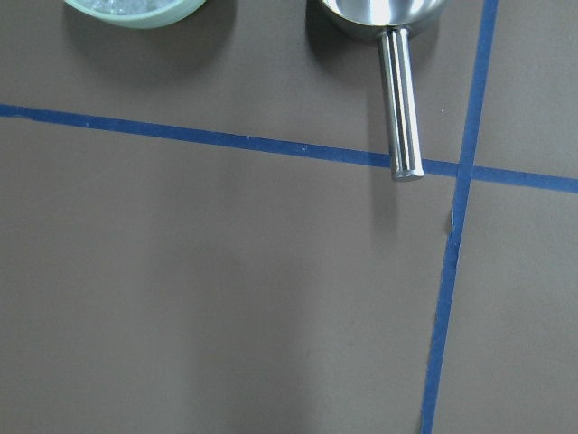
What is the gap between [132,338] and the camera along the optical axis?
323 mm

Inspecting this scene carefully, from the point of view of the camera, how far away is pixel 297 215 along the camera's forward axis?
12.30 inches

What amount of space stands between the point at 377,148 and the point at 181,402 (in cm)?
24.3

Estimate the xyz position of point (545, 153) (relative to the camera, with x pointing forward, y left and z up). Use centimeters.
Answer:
(29.9, -18.3, 4.5)

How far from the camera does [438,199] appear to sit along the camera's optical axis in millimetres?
305

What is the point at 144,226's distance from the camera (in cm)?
32.2

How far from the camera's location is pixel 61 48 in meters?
0.33

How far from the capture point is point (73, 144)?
1.067 feet

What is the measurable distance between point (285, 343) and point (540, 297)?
0.615 feet

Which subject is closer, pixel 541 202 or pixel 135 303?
pixel 541 202

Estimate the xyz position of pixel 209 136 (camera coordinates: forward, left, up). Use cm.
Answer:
(31.7, 6.1, 6.0)

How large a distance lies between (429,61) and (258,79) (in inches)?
4.96

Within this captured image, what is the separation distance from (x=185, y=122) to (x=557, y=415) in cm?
34.8

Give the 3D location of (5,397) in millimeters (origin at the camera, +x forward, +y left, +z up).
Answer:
(330, 226, -145)

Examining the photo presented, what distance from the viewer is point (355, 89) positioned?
309 millimetres

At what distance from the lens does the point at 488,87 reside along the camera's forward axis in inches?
11.87

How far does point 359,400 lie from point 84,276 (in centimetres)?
23.1

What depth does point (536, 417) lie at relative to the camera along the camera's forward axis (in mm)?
300

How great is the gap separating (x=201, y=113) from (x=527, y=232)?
0.837 feet
